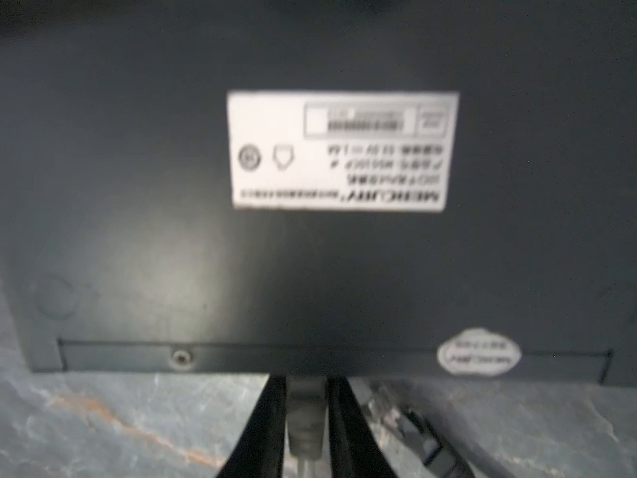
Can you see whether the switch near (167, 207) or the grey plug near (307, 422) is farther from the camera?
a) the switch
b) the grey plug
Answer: b
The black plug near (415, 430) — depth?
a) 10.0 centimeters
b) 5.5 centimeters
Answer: a
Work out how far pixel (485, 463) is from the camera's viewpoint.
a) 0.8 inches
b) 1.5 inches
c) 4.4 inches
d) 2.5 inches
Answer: c
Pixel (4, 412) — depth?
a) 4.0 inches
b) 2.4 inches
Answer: a
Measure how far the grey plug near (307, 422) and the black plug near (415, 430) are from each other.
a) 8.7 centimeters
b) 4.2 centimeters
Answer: b
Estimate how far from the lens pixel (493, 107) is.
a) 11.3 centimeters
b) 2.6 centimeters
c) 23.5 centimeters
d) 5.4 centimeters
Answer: d
